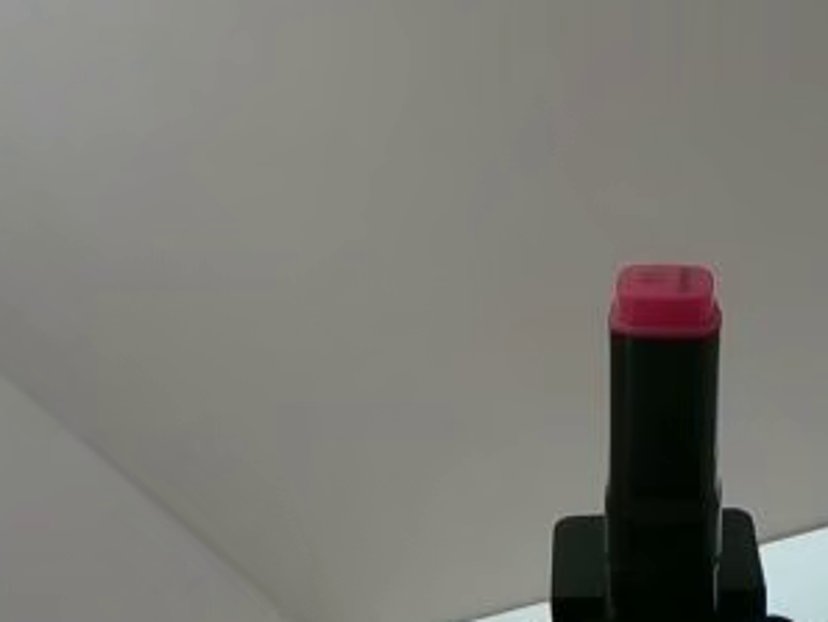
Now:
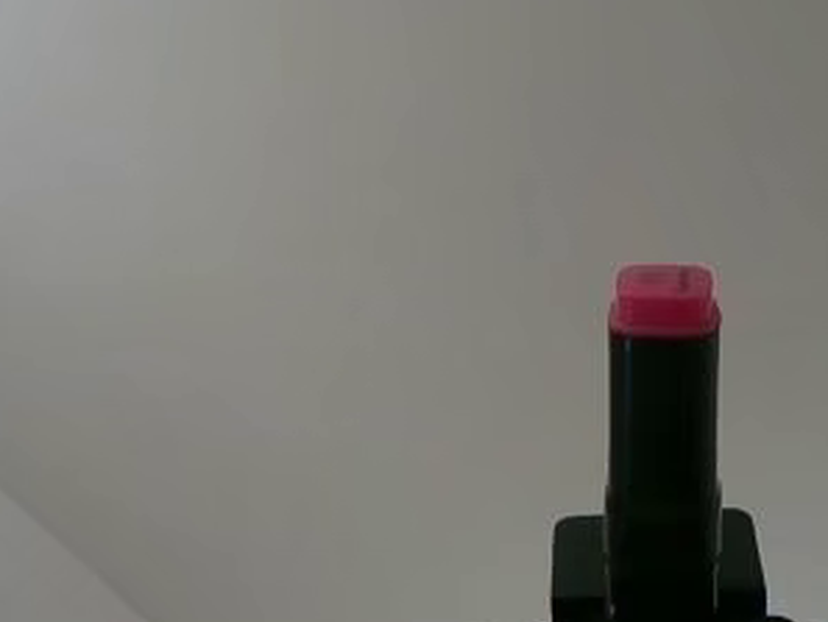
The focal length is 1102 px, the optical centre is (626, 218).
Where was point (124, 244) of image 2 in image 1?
[107, 103]
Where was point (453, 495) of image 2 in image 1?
[461, 367]
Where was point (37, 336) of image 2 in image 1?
[22, 206]
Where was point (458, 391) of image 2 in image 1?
[466, 257]
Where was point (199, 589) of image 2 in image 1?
[202, 469]
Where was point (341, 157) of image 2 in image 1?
out of view
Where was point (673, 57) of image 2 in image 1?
out of view
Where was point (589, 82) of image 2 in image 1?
out of view
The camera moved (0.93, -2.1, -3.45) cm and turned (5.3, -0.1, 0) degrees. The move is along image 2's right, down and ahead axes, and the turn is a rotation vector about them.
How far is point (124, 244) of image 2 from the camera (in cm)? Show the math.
Match in image 1: (107, 103)
Lens distortion: small
Corrected for the turn = (107, 103) rotated by (-5.3, 0.1, 0) degrees = (112, 205)
Parallax in y = 205 - 244 = -39 px
Pixels from centre = 205 - 218 = -13 px
Depth = (focal length · move down - pixels from centre · move ahead) / parallax = (1102 · (-2.1) - (-13) · (-3.45)) / (-39) = (-2314.2 - 44.85) / (-39) = -2359.05 / (-39) = 60.5 cm
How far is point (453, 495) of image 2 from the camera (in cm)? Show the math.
Match in image 1: (461, 367)
Lens distortion: small
Corrected for the turn = (461, 367) rotated by (-5.3, 0.1, 0) degrees = (460, 472)
Parallax in y = 472 - 495 = -23 px
Pixels from centre = 472 - 218 = 254 px
Depth = (focal length · move down - pixels from centre · move ahead) / parallax = (1102 · (-2.1) - 254 · (-3.45)) / (-23) = (-2314.2 - (-876.3)) / (-23) = -1437.9 / (-23) = 62.5 cm
